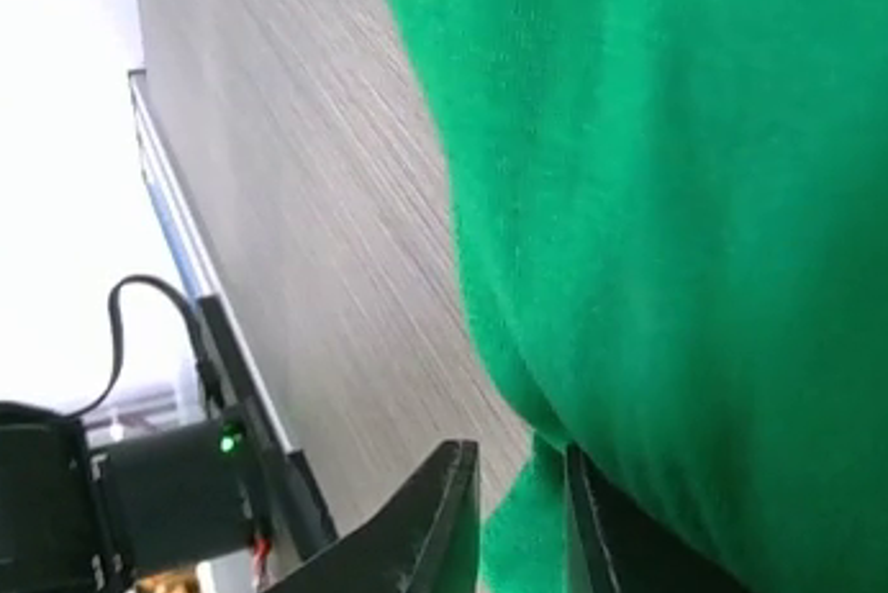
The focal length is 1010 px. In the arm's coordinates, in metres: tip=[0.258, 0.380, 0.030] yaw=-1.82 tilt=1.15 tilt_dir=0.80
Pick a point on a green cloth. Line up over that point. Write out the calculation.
Green cloth: at (886, 80)
Going straight down, the gripper lands at: (537, 463)
Error right in the image ≈ 0.053 m
Error up in the image ≈ 0.063 m
Image right, in the arm's axes = (cos(yaw), sin(yaw)) = (cos(-1.82), sin(-1.82)) = (-0.247, -0.969)
Image up, in the arm's axes = (-sin(yaw), cos(yaw)) = (0.969, -0.247)
Move = error right × image right + error up × image up = 0.053 × (-0.247, -0.969) + 0.063 × (0.969, -0.247) = (0.048, -0.067) m
Target = tip + move = (0.258, 0.380) + (0.048, -0.067) = (0.306, 0.313) m
Distance to move = √(0.048² + (-0.067)²) = 0.082 m
Lined up before moving (within 0.02 m)? 0.082 ≥ 0.02, so no
